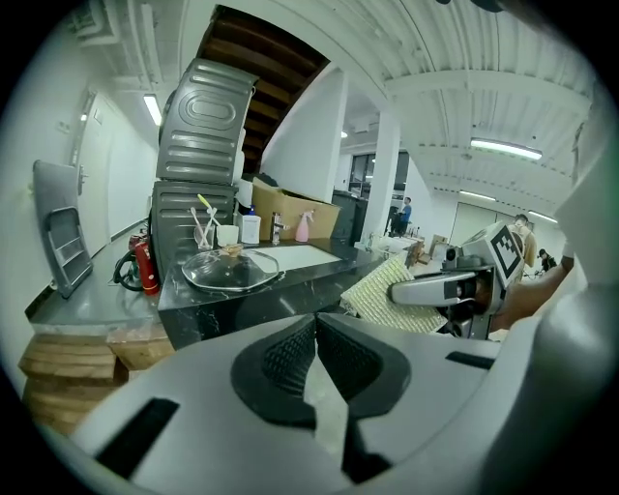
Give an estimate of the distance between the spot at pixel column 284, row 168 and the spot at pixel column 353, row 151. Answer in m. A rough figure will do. 4.6m
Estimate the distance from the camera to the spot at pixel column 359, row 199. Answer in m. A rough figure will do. 1.9m
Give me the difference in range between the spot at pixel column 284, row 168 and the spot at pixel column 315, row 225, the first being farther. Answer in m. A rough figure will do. 0.8m
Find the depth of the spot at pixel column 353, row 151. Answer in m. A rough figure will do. 5.1m
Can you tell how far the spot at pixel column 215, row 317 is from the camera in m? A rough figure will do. 0.3m
